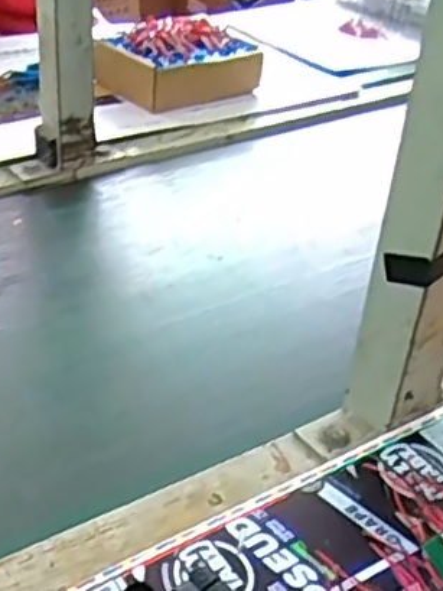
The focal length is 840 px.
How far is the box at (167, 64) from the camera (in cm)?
103.9
